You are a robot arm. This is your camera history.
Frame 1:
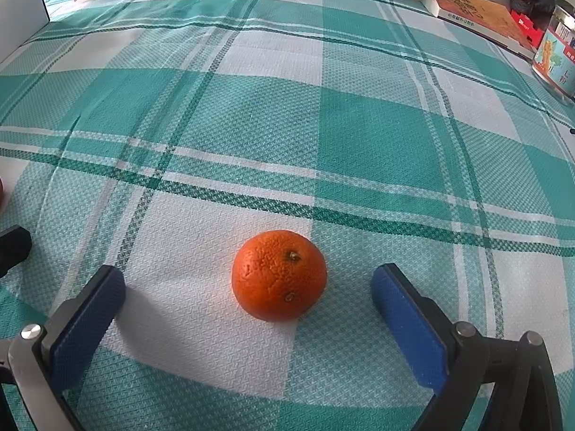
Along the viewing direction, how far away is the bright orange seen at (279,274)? 86 mm
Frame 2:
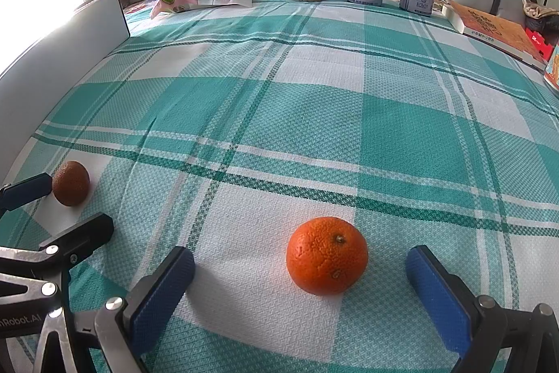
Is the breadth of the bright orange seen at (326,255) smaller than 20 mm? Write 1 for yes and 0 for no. 0
